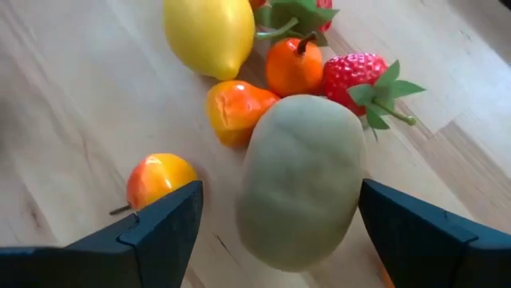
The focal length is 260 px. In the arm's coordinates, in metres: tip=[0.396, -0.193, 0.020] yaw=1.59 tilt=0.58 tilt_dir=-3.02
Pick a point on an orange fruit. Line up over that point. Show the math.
Orange fruit: pixel (238, 102)
Going straight down, the gripper lands at: (285, 187)
Offset right in the image ≈ -0.020 m
Offset up in the image ≈ 0.037 m
Image right, in the arm's axes = (cos(yaw), sin(yaw)) = (cos(1.59), sin(1.59)) = (-0.019, 1.000)
Image up, in the arm's axes = (-sin(yaw), cos(yaw)) = (-1.000, -0.019)
Move = offset right × image right + offset up × image up = -0.020 × (-0.019, 1.000) + 0.037 × (-1.000, -0.019) = (-0.037, -0.021) m
Target = tip + move = (0.396, -0.193) + (-0.037, -0.021) = (0.359, -0.214) m
Distance to move = √((-0.037)² + (-0.021)²) = 0.043 m
Lined up before the move (within 0.02 m)? 0.043 ≥ 0.02, so no
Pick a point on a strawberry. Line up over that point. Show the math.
Strawberry: pixel (362, 85)
Going straight down, the gripper lands at: (285, 187)
Offset right in the image ≈ 0.034 m
Offset up in the image ≈ 0.043 m
Image right, in the arm's axes = (cos(yaw), sin(yaw)) = (cos(1.59), sin(1.59)) = (-0.019, 1.000)
Image up, in the arm's axes = (-sin(yaw), cos(yaw)) = (-1.000, -0.019)
Move = offset right × image right + offset up × image up = 0.034 × (-0.019, 1.000) + 0.043 × (-1.000, -0.019) = (-0.044, 0.033) m
Target = tip + move = (0.396, -0.193) + (-0.044, 0.033) = (0.352, -0.160) m
Distance to move = √((-0.044)² + 0.033²) = 0.055 m
Lined up before the move (within 0.02 m)? 0.055 ≥ 0.02, so no
